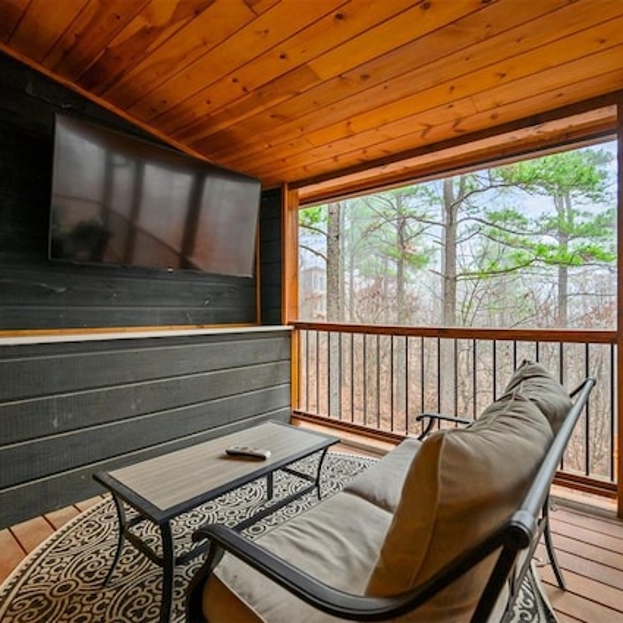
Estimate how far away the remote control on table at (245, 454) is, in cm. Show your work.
Endpoints: (225, 450), (270, 457)
Physical size ≈ 20.6 cm
Size in pixels = √((270 − 225)² + (457 − 450)²) = 46 px
Focal length ≈ 390 px
Depth = focal length × physical size / size in pixels = 390 × 20.6 / 46 = 174.7 cm
